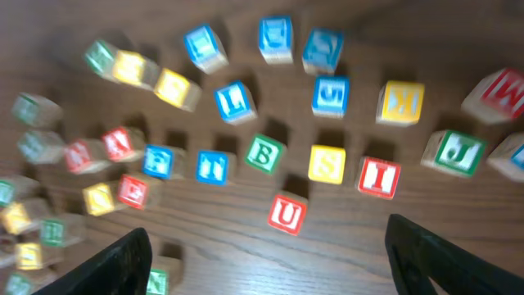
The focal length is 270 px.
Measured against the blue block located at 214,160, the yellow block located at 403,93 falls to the right in the image.
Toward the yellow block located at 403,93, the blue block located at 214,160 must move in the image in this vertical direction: up.
